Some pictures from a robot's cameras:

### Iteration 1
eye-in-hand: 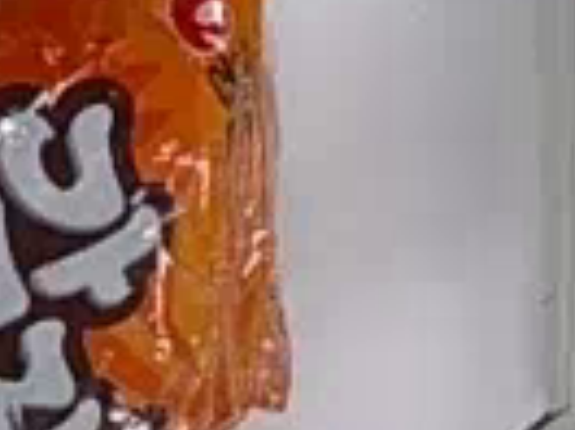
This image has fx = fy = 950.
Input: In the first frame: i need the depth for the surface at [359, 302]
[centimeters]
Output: Around 41.2 centimeters
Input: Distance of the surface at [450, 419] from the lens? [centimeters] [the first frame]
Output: Around 54.9 centimeters

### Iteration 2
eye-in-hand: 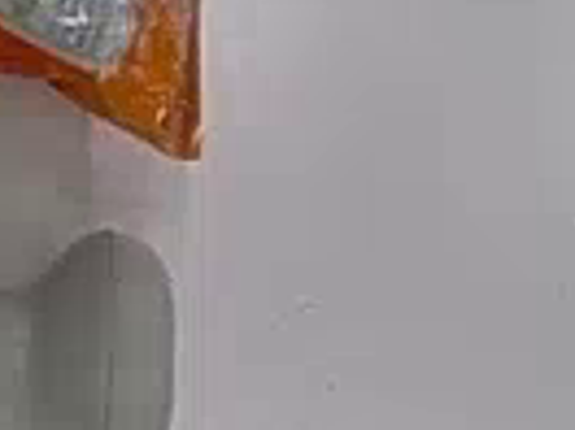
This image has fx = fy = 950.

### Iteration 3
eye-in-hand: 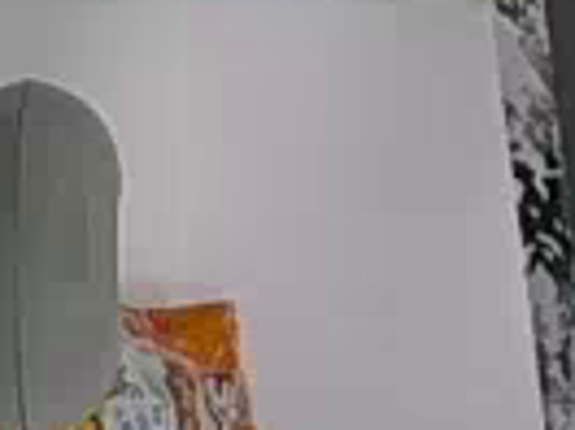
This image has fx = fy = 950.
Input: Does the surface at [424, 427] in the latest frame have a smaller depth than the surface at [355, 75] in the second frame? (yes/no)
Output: No
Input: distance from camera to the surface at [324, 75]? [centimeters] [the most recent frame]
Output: Around 56.7 centimeters
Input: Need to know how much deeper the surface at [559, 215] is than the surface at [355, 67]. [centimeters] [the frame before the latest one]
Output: Around 7.5 centimeters
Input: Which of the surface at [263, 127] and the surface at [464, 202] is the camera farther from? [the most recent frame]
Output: The surface at [464, 202]
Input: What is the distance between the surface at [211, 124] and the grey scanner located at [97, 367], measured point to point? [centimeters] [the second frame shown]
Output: Around 14.8 centimeters
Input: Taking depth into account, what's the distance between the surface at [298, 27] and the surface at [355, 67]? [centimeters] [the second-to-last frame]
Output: Around 3.1 centimeters
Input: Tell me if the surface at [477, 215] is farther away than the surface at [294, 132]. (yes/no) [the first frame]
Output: Yes
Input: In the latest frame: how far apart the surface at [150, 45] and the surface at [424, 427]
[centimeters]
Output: Around 26.1 centimeters
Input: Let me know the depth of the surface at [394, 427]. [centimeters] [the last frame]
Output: Around 52.7 centimeters
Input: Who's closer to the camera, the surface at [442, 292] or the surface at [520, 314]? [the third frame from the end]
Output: The surface at [442, 292]
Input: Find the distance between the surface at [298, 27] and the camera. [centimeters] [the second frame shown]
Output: Around 37.7 centimeters
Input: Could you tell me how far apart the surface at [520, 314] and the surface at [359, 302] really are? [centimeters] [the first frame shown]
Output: Around 14.8 centimeters
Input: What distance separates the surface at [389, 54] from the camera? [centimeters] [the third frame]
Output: Around 62.0 centimeters
